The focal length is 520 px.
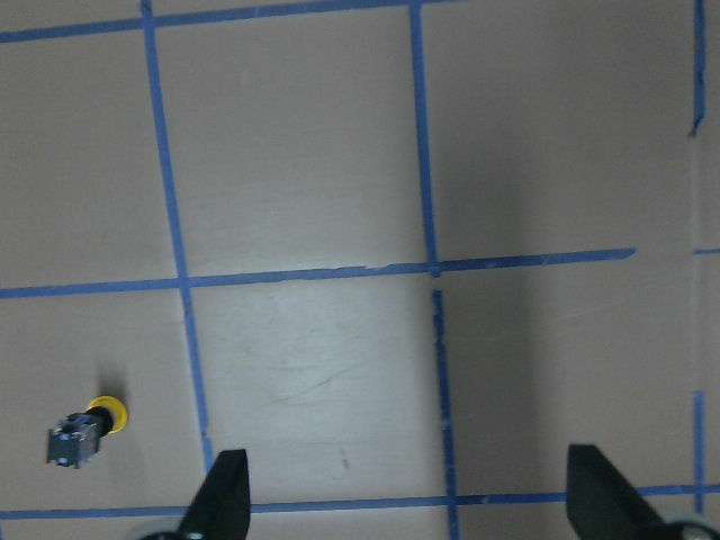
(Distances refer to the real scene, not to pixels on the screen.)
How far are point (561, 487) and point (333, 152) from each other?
0.377 metres

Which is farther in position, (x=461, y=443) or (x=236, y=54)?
(x=461, y=443)

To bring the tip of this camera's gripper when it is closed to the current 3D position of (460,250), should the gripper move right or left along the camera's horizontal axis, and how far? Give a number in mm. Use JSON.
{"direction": "right", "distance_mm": 69}

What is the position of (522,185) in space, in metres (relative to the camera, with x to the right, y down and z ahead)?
(0.129, -0.069, 0.427)

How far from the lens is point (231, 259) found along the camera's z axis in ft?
1.481

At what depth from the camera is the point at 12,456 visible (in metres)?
0.507

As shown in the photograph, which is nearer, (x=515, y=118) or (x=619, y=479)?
(x=619, y=479)

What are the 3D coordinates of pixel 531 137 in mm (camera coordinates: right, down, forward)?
(134, -106, 418)

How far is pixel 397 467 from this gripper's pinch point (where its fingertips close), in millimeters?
360

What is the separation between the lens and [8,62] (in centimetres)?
41.8

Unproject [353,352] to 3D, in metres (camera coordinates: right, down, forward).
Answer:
(-0.010, 0.075, 0.468)

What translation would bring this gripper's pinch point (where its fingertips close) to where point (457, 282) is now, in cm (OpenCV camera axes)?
(6.8, -4.7, 28.9)

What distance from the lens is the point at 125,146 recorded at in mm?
431

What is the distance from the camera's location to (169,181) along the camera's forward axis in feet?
1.434

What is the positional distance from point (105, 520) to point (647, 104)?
627mm

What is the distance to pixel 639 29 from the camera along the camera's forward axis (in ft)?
1.300

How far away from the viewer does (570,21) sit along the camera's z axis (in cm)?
39.7

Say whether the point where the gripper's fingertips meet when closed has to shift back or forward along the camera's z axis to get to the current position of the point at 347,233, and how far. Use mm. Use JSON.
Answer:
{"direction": "forward", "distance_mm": 282}

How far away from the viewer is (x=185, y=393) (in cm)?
48.4

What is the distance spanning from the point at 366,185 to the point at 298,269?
0.093m

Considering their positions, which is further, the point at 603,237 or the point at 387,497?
the point at 387,497

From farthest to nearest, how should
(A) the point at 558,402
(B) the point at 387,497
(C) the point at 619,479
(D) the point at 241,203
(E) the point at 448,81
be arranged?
(B) the point at 387,497 → (A) the point at 558,402 → (D) the point at 241,203 → (E) the point at 448,81 → (C) the point at 619,479

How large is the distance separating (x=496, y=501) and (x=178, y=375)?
323 millimetres

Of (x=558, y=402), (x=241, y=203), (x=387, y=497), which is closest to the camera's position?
(x=241, y=203)

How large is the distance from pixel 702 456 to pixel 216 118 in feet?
1.734

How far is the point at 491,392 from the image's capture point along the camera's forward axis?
47.3cm

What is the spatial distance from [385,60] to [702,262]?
1.028 feet
